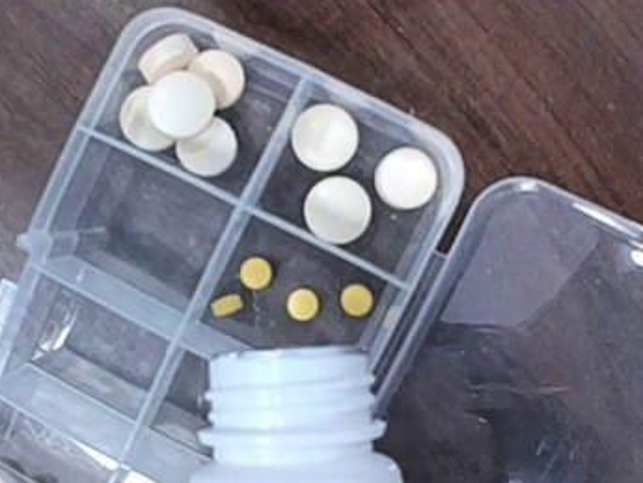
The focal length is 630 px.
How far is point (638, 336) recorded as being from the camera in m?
0.124

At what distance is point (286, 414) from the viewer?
0.078 meters

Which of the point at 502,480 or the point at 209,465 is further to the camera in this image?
the point at 502,480

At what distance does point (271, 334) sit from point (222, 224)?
0.023 m

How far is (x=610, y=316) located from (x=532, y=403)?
0.082 ft

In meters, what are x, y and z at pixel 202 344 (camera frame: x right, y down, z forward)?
(-0.022, 0.019, 0.115)

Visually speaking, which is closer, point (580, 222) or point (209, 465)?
point (209, 465)

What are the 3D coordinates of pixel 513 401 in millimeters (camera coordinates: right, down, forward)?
(40, 33, 124)

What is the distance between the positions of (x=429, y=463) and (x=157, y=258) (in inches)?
2.71

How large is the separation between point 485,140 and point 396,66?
0.90 inches

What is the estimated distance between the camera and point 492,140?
4.80 inches

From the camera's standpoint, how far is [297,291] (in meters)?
0.119

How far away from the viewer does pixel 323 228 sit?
0.116m

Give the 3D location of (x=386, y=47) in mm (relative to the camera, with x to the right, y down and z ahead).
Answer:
(13, -38, 121)

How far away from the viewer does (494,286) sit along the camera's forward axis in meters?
0.123

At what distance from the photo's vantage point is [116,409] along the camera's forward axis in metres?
0.117

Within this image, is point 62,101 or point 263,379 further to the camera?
point 62,101

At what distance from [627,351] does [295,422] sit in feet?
0.273

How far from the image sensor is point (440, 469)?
0.124 meters

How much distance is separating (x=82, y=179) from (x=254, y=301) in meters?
0.040

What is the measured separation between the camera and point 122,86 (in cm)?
10.9
